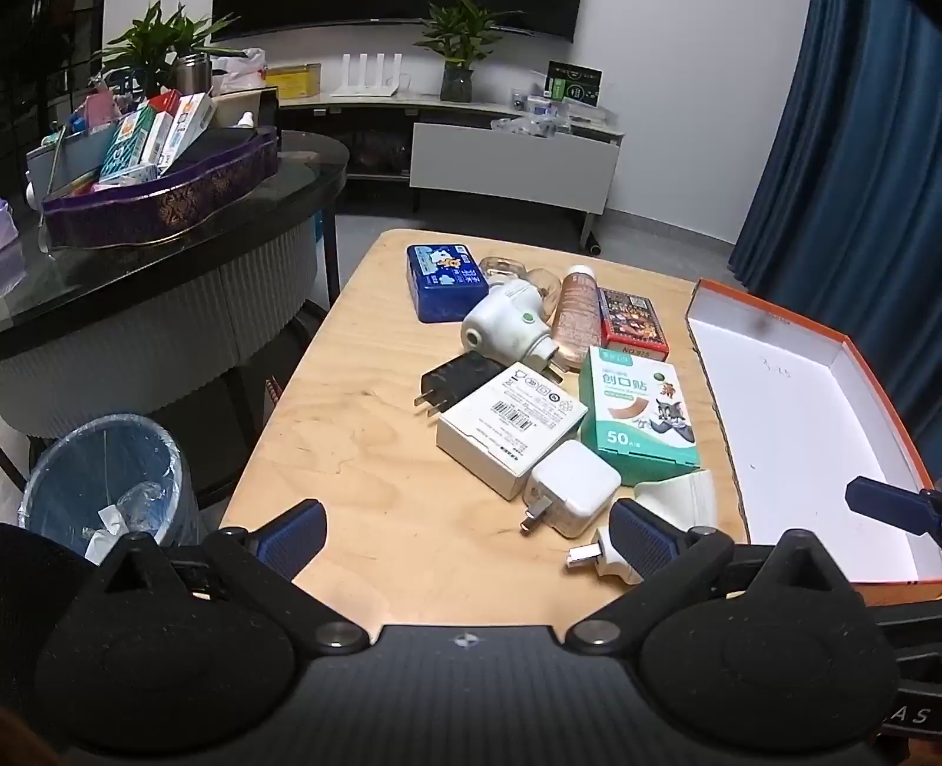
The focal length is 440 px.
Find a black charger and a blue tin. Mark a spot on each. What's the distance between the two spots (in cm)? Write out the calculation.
Black charger: at (457, 383), depth ≈ 27.5 cm
Blue tin: at (444, 289), depth ≈ 33.8 cm
Gap in the image plane ≈ 7.8 cm
Depth gap = 33.8 − 27.5 = 6.3 cm
Straight-line distance = √(gap in the image plane² + depth gap²) = √(7.8² + 6.3²) = 10.0 cm
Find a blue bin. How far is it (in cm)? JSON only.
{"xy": [106, 476], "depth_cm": 37.7}
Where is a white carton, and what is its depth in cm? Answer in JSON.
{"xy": [509, 428], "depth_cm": 24.5}
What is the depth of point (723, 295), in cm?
39.4
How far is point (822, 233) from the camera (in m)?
1.05
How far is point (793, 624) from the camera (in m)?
0.05
